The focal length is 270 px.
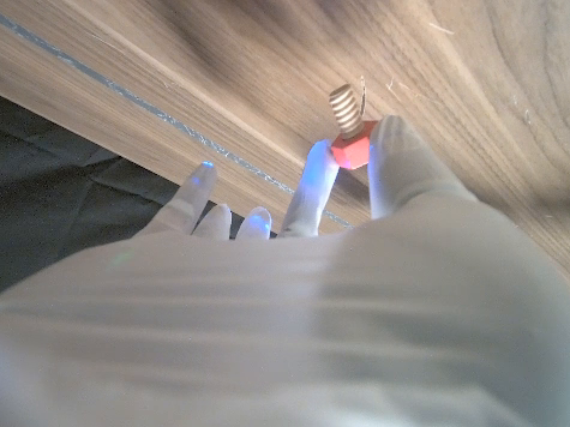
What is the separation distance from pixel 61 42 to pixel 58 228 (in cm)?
32.9

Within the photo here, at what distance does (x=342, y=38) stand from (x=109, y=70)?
0.755 feet

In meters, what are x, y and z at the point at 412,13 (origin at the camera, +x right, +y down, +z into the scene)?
(0.064, -0.094, 0.148)

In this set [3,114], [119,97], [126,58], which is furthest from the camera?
[3,114]

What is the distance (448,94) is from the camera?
0.188 metres

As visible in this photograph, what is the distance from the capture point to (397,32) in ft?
0.521

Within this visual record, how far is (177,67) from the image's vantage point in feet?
0.745

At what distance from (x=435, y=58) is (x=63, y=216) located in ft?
1.848

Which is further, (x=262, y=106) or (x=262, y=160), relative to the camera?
(x=262, y=160)

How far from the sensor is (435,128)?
0.219 meters

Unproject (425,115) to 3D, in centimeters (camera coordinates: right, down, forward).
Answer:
(10.0, -6.5, 20.9)

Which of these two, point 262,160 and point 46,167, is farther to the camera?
point 46,167

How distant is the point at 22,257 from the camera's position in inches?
15.72

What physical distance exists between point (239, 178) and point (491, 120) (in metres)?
0.309

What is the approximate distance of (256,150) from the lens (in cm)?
32.6

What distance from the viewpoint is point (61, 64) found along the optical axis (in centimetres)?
26.6

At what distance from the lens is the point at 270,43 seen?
18.4 centimetres
